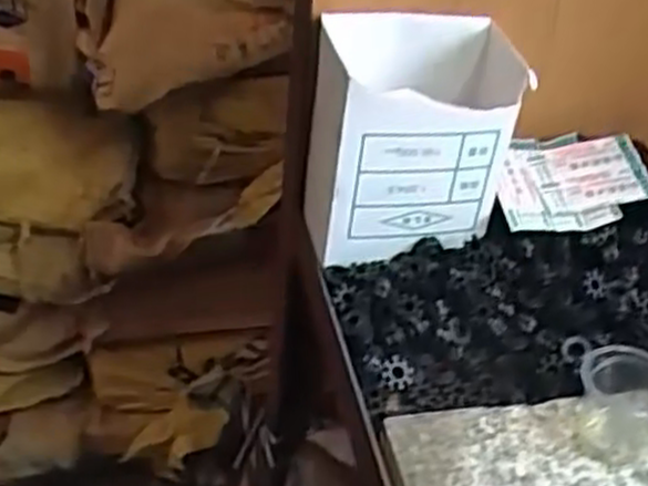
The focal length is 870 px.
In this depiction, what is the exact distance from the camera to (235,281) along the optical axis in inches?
47.56

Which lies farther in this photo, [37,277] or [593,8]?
[37,277]

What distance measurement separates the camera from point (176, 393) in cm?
132.6

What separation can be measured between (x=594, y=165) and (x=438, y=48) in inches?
5.83

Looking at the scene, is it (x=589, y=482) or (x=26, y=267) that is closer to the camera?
(x=589, y=482)

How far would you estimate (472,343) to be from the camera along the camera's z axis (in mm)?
538

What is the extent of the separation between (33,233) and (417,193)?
2.256 ft

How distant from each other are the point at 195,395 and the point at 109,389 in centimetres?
13.2

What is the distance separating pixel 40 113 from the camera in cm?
102.2

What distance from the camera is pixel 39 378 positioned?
52.69 inches

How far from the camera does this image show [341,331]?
21.36 inches

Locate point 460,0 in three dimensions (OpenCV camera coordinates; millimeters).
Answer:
(92, -164, 583)

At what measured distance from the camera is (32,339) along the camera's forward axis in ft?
4.229

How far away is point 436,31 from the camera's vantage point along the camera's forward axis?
0.568 m

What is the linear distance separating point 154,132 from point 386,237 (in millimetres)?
588

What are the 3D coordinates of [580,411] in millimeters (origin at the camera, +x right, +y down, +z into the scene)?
(146, 96, 483)

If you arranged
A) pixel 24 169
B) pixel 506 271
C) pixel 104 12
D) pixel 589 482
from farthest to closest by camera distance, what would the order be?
pixel 24 169, pixel 104 12, pixel 506 271, pixel 589 482

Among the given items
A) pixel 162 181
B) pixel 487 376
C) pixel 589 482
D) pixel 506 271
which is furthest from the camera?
pixel 162 181

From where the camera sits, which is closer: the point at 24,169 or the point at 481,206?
the point at 481,206

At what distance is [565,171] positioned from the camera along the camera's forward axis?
0.618m

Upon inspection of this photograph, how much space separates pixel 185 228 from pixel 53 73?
0.244m

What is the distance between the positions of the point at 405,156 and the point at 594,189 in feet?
0.521

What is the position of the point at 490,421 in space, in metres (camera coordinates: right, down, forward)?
(0.091, 0.098, 0.472)
